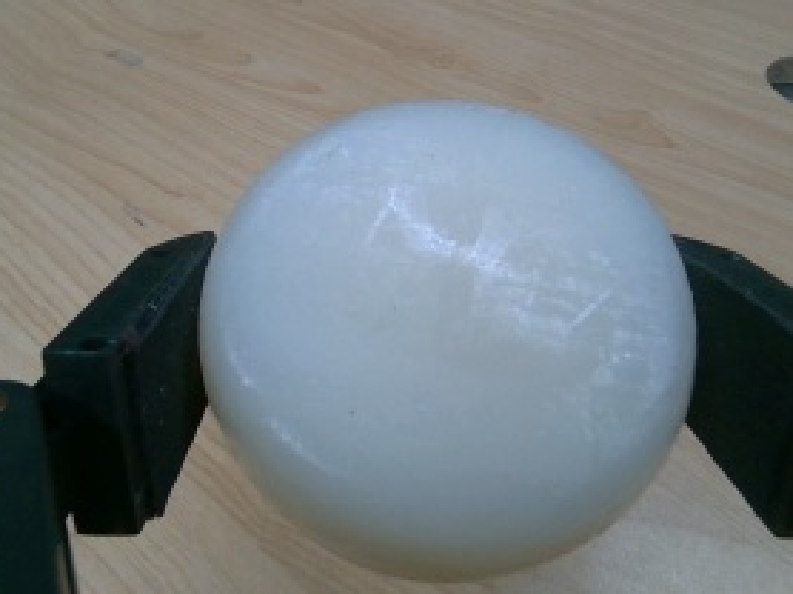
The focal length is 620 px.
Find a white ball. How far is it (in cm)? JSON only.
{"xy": [446, 301], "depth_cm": 7.4}
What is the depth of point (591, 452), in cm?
7.0
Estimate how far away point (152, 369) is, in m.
0.073
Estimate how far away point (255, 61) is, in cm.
34.0
